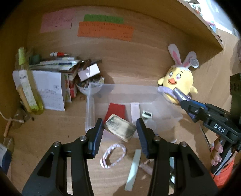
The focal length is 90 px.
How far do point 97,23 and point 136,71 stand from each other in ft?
0.88

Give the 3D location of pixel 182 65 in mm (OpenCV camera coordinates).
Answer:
(292, -150, 341)

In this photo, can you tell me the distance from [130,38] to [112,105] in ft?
0.86

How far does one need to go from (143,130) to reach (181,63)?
42.1 centimetres

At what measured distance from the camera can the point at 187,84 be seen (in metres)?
0.31

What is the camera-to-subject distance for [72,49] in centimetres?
28.2

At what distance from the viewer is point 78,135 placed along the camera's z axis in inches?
8.22

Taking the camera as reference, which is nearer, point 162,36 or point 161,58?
point 162,36

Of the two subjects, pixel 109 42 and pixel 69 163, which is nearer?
pixel 69 163

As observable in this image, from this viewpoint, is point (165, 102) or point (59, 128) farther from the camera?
point (165, 102)

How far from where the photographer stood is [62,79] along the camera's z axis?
206 mm

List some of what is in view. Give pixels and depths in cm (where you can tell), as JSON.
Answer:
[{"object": "clear plastic bin", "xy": [90, 108]}, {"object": "wooden desk", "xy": [45, 128], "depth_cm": 19.0}]

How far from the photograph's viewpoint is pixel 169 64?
0.41 m

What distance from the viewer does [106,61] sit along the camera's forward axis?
1.143ft

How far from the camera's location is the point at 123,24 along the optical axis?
0.27m

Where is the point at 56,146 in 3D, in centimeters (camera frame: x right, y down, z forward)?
(-5.5, 4.2, 5.8)

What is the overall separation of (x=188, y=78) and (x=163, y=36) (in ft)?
0.69

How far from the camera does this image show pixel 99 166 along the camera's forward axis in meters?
0.16
